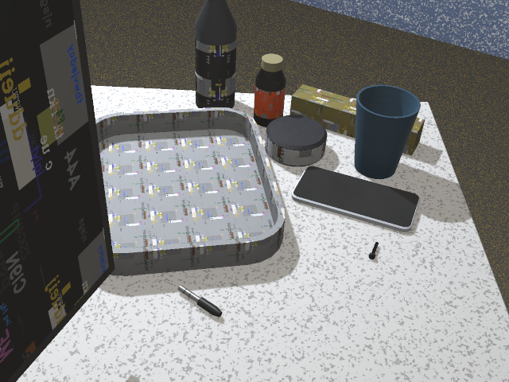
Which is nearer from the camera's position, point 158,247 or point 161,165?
point 158,247

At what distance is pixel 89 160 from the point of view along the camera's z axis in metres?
0.506

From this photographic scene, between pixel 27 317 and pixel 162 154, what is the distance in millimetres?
410

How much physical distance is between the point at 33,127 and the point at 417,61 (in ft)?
8.982

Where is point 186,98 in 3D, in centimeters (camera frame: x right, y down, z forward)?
(-10.7, -14.5, 99.5)

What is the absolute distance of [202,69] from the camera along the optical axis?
924 mm

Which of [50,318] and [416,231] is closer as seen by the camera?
[50,318]

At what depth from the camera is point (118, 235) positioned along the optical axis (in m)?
0.741

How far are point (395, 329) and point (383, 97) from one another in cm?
33.2

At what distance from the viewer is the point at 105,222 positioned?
0.560 metres

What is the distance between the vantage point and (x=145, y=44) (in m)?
2.954

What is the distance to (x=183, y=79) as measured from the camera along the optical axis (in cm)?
272.1

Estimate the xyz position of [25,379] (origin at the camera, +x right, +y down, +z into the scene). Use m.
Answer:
(-0.213, 0.175, 0.590)

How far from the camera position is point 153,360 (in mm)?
613

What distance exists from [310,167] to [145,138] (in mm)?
239

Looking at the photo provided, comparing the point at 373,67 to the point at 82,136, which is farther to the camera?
the point at 373,67

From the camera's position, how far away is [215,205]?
0.791m
